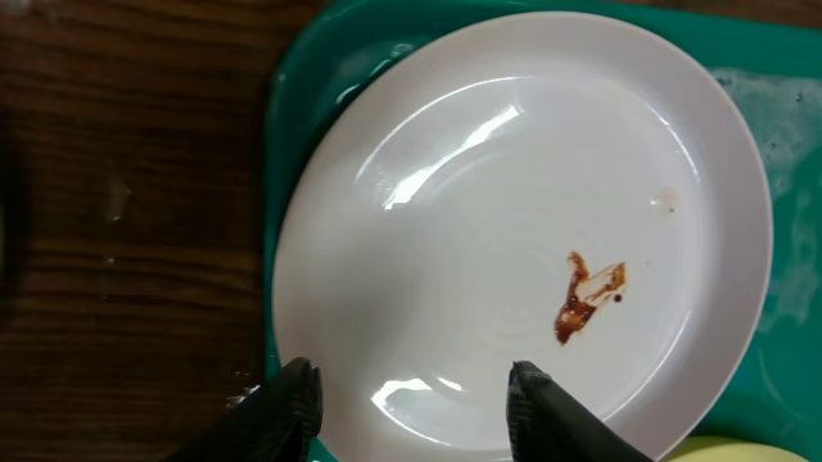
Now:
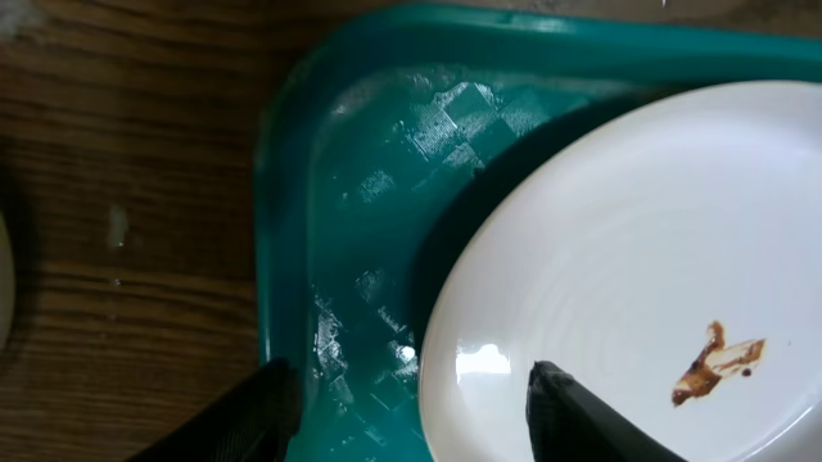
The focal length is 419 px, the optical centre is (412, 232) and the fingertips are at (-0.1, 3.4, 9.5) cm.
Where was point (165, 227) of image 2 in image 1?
[165, 197]
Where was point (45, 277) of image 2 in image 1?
[34, 256]
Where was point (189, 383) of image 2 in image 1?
[184, 367]
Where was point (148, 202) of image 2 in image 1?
[149, 172]
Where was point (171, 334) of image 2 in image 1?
[166, 313]
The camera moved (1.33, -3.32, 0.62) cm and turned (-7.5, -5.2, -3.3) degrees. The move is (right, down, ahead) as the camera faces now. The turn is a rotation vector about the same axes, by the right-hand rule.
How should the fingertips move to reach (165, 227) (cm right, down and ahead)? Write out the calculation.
In image 1: (165, 197)
Lens distortion: small
Without the rotation = (165, 197) rotated by (7.5, 5.2, 3.3) degrees = (213, 131)
Parallax in y = 131 - 227 = -96 px
Pixels from centre = 131 - 232 = -101 px
Depth = (focal length * move down - pixels from centre * move ahead) / parallax = (419 * (-3.32) - (-101) * 0.62) / (-96) = (-1391.08 - (-62.62)) / (-96) = -1328.46 / (-96) = 13.8 cm
Right of the camera = (x - centre x) * depth / focal length = (165 - 412) * 13.8 / 419 = -8.1 cm
Down from the camera = (y - centre y) * depth / focal length = (227 - 232) * 13.8 / 419 = -0.2 cm
Offset = (right, down, depth) - fingertips = (-8.1, -0.2, 13.8) - (-0.1, 3.4, 9.5) = (-8.0, -3.6, 4.3) cm
Between the fingers? no
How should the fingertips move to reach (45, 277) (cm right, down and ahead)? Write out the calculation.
In image 1: (34, 256)
Lens distortion: small
Without the rotation = (34, 256) rotated by (7.5, 5.2, 3.3) degrees = (97, 182)
Parallax in y = 182 - 277 = -95 px
Pixels from centre = 182 - 232 = -50 px
Depth = (focal length * move down - pixels from centre * move ahead) / parallax = (419 * (-3.32) - (-50) * 0.62) / (-95) = (-1391.08 - (-31)) / (-95) = -1360.08 / (-95) = 14.3 cm
Right of the camera ~ -12.7 cm
Down from the camera ~ 1.6 cm
Offset = (right, down, depth) - fingertips = (-12.7, 1.6, 14.3) - (-0.1, 3.4, 9.5) = (-12.6, -1.8, 4.8) cm
Between the fingers? no
